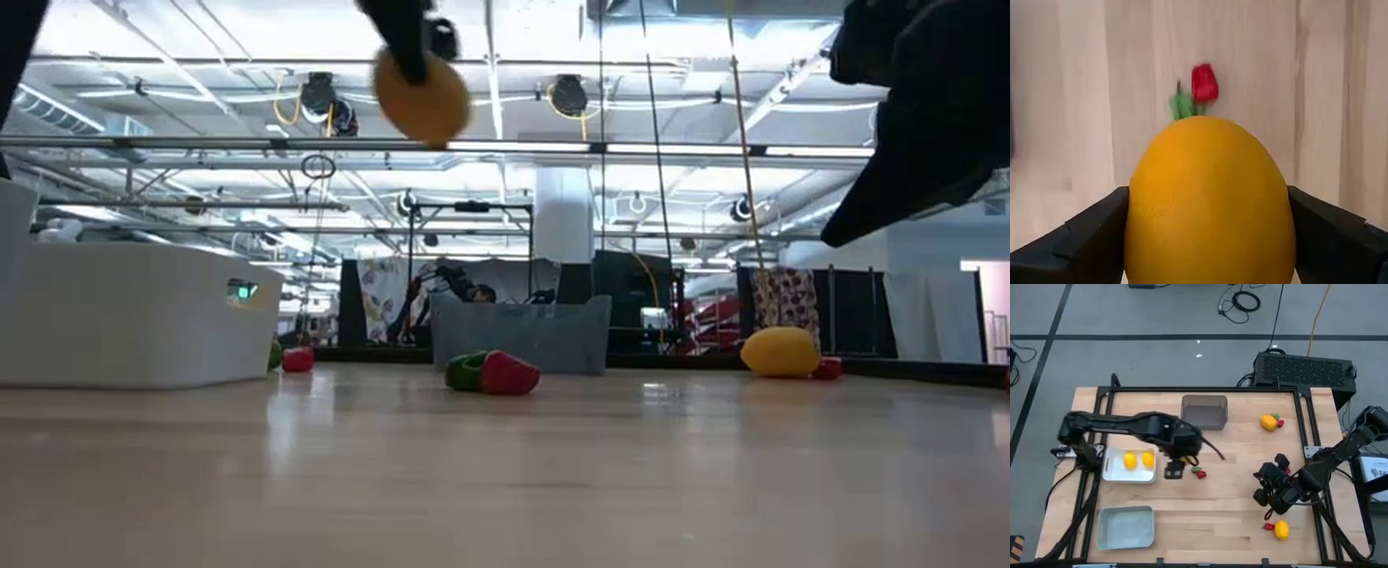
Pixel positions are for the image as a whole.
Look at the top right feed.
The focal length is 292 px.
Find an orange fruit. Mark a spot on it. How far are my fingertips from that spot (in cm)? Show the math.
Where the fingertips would meet: at (1206, 205), depth ≈ 11.0 cm
Orange fruit: at (1206, 214), depth ≈ 7.6 cm
Ahead = object depth − fingertip depth = 7.6 − 11.0 = -3.4 cm
Right of the fingertips ≈ -0.3 cm
Down from the fingertips ≈ -0.3 cm
Straight-line distance = √(ahead² + right² + down²) = √((-3.4)² + (-0.3)² + (-0.3)²) = 3.4 cm
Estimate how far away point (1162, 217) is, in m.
0.078
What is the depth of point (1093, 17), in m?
0.288
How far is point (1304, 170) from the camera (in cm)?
29.9
